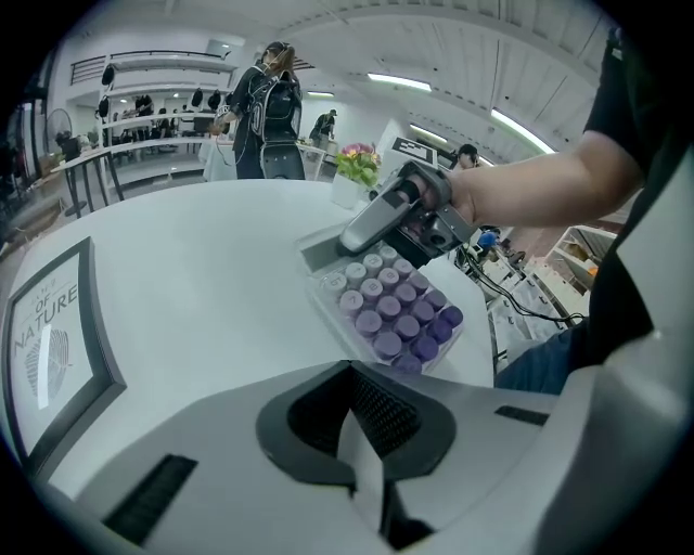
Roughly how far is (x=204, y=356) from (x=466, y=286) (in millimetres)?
488

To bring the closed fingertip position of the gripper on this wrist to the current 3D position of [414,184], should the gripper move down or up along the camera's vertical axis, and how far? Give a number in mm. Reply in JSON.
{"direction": "up", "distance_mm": 154}

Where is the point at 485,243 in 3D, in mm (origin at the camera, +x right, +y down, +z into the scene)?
(3377, -879, 3236)

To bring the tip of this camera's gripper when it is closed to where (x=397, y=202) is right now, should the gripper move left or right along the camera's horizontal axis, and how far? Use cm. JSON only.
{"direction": "right", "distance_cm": 4.0}

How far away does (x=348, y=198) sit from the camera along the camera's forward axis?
1.176 ft

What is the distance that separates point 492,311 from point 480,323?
2549 mm

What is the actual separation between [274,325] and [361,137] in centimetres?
557.6

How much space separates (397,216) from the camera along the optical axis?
0.139 m

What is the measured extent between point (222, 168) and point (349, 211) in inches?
83.18

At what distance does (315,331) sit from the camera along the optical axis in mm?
145

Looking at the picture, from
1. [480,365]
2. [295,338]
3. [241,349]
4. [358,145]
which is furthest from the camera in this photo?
[358,145]

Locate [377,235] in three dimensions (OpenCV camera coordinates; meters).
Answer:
(0.027, -0.038, 0.137)

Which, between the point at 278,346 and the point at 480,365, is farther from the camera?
the point at 480,365

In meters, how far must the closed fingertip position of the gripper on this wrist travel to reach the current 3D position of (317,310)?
0.066

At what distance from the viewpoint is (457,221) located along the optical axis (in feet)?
0.533

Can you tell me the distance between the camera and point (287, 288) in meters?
0.164

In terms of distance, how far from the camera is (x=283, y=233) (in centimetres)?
22.5

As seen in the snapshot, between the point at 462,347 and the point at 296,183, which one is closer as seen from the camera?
the point at 462,347

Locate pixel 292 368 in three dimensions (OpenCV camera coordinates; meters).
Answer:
(-0.043, 0.070, 0.116)

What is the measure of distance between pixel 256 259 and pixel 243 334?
90 millimetres

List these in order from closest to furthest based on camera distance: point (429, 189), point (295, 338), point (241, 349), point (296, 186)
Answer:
point (241, 349) < point (295, 338) < point (429, 189) < point (296, 186)

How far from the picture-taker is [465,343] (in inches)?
8.76

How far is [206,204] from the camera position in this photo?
0.203 metres

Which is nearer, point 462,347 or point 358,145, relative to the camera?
point 462,347

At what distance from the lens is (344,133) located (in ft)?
12.799

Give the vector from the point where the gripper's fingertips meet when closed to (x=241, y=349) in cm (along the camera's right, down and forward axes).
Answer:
(-8.9, 0.1, -0.2)

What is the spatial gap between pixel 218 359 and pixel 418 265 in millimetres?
221
